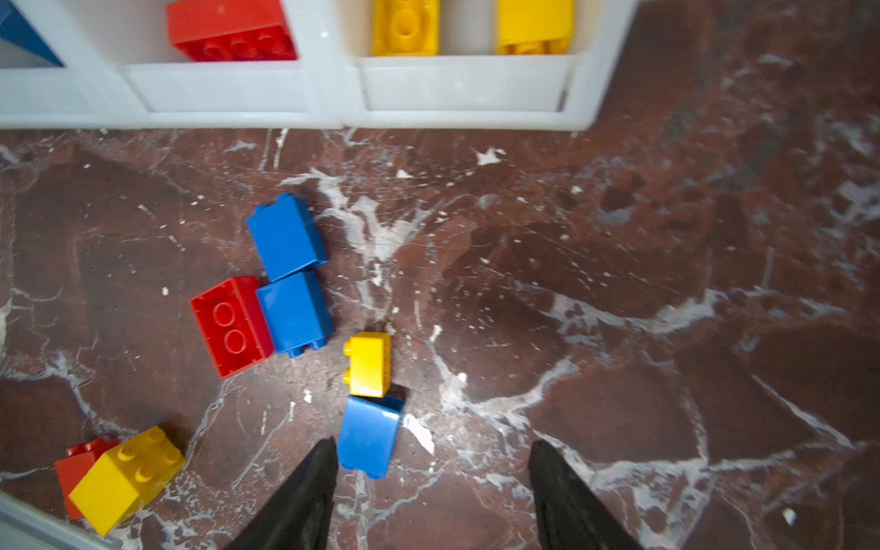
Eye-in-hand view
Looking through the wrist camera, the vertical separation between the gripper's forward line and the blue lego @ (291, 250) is 1.9 cm up.
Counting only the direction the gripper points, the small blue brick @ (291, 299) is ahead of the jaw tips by 9.5 cm.
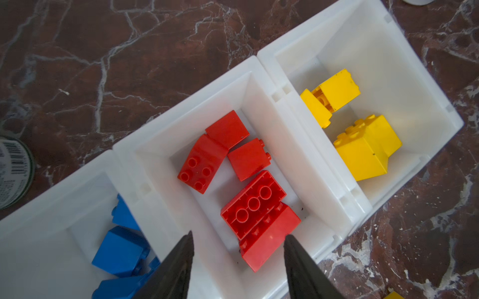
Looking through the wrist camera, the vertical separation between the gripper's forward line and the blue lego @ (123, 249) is 7.0 cm down.
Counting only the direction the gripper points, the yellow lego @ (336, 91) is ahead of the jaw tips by 12.7 cm.
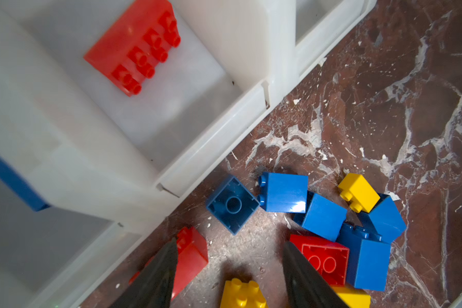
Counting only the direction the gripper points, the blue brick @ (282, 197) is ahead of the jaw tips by 5.8 cm.
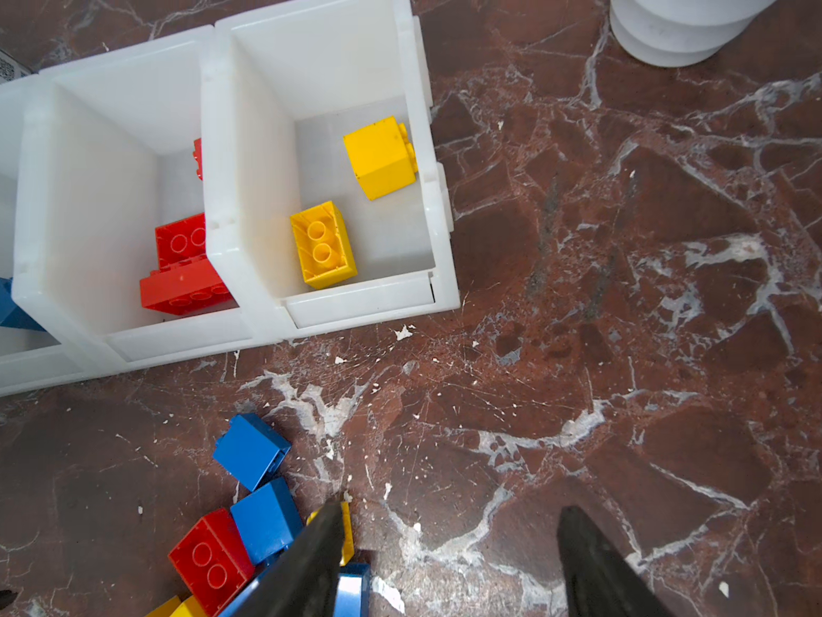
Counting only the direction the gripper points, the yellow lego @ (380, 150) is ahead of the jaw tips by 20.4 cm.
